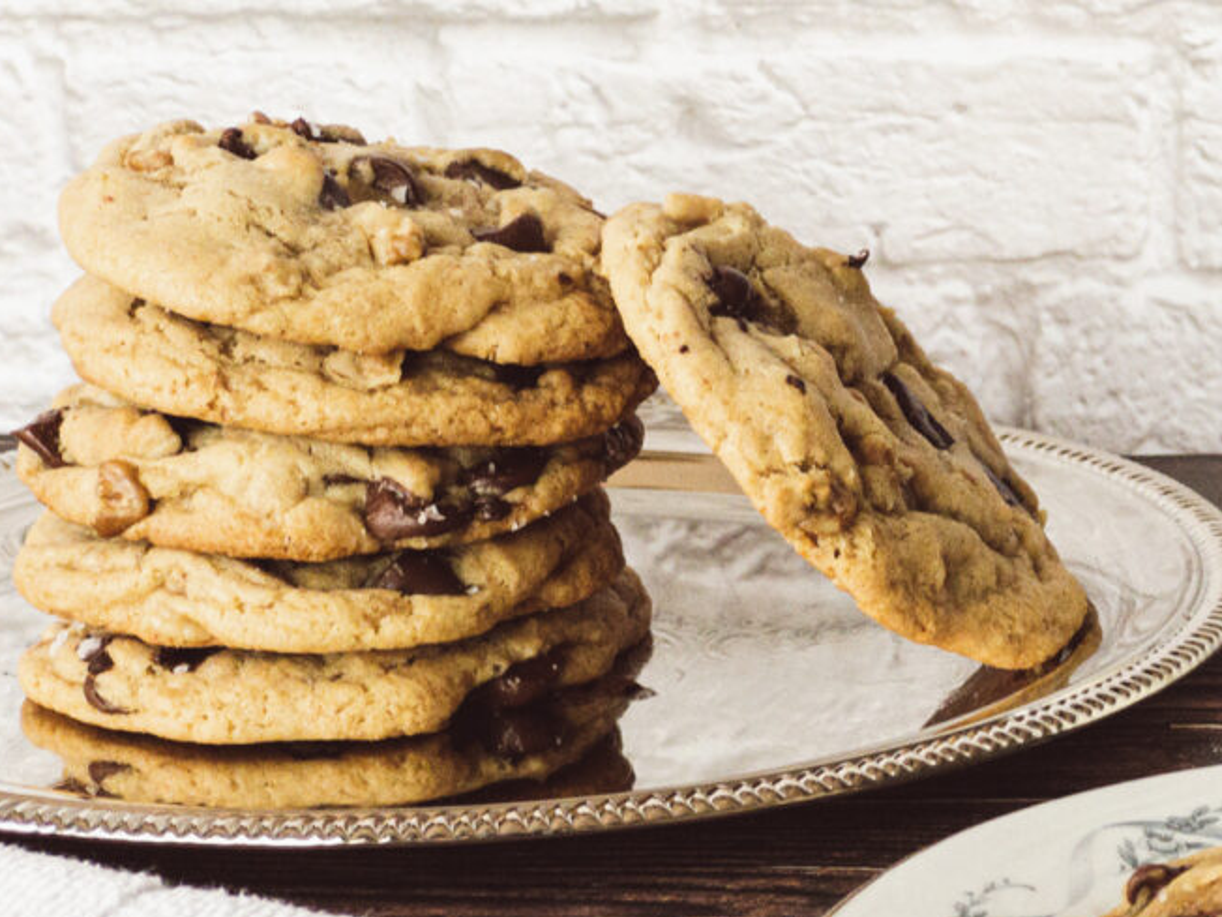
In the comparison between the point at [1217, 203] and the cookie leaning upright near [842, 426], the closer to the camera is the cookie leaning upright near [842, 426].
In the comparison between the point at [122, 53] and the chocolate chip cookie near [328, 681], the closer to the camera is the chocolate chip cookie near [328, 681].
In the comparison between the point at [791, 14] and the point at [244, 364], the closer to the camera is the point at [244, 364].
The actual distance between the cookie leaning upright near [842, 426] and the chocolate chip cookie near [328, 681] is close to 8 centimetres.
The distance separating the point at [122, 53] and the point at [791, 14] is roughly 14 centimetres.
